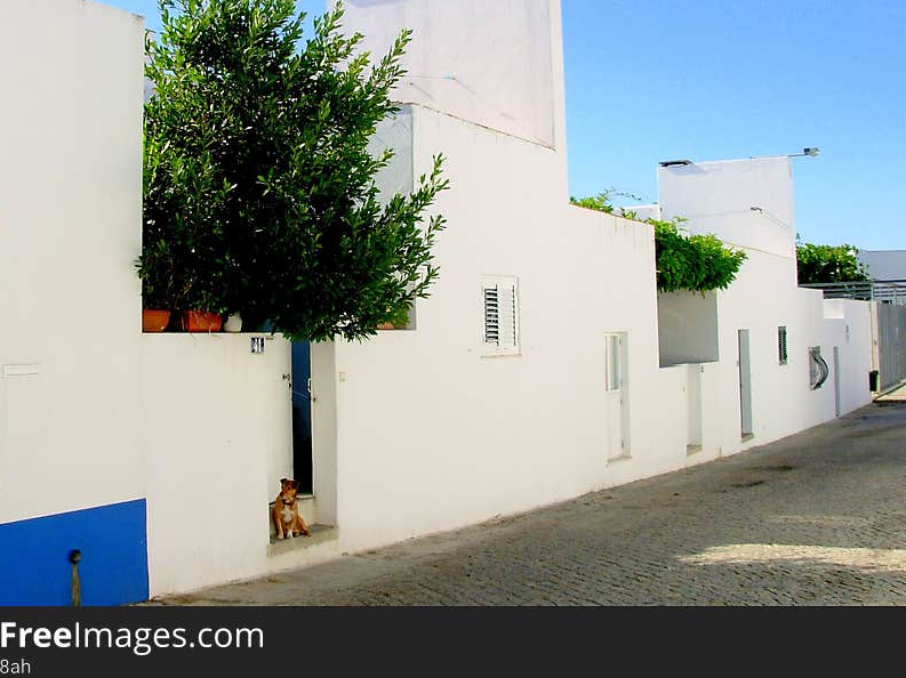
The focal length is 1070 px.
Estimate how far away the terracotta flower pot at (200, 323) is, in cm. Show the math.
Opposite edges: (182, 321), (222, 322)
Real size ≈ 31.3 cm
Apparent size = √((222 - 182)² + (322 - 321)²) = 40 px
Depth = focal length × real size / apparent size = 1070 × 31.3 / 40 = 837.3 cm
